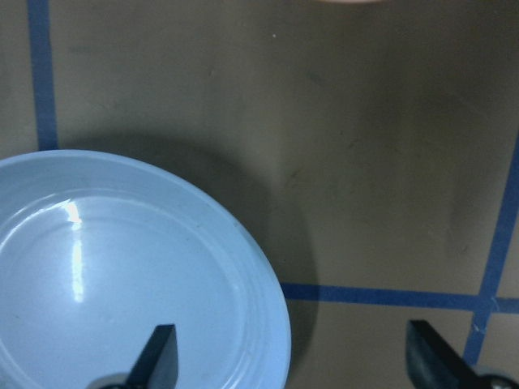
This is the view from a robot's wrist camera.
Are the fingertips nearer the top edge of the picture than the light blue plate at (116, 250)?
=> No.
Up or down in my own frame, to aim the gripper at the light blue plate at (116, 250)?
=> Up.
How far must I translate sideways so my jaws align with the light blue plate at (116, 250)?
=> Left 8.8 centimetres.
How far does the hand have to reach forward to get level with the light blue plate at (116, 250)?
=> 4.0 centimetres.
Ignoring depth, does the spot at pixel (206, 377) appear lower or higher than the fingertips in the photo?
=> Lower.
